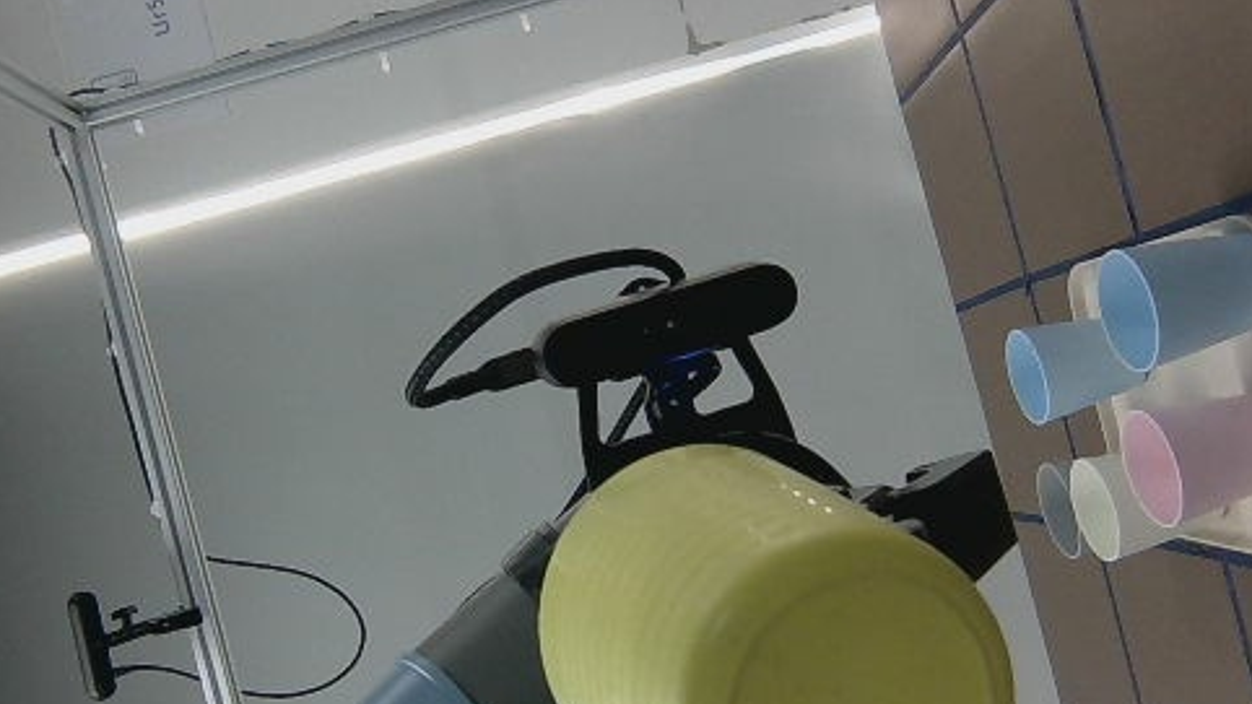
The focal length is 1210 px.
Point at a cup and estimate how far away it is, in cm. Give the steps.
Pixel: (1211, 455)
Edge pixels: (1196, 406), (1233, 501)
Size in pixels = √((1233 − 1196)² + (501 − 406)²) = 102 px
True size ≈ 6.1 cm
Depth = focal length × true size / size in pixels = 1210 × 6.1 / 102 = 72.4 cm
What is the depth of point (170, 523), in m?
1.405
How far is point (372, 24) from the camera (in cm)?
140.5
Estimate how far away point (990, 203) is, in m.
1.159
